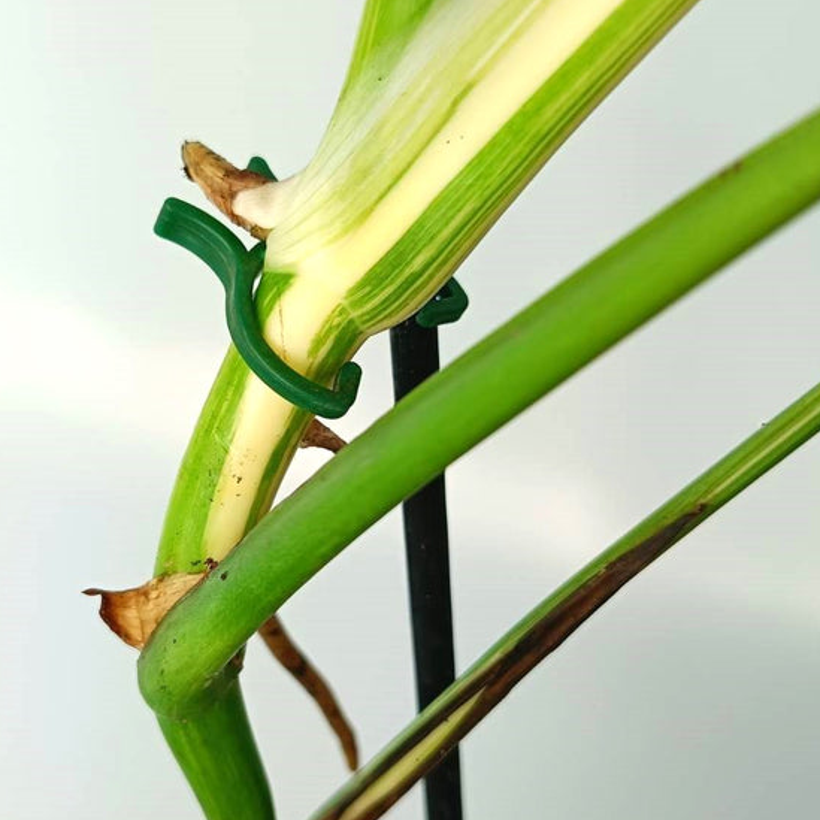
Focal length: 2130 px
Of the surface at (589,54) and the dried brown leaf sheath at pixel (142,605), the camera is closer to the surface at (589,54).
The depth of the surface at (607,14) is 228 mm.
The distance from the camera to the surface at (262,314) comes out to 258 mm.
In camera coordinates, the surface at (233,619) has a depth of 248 mm.
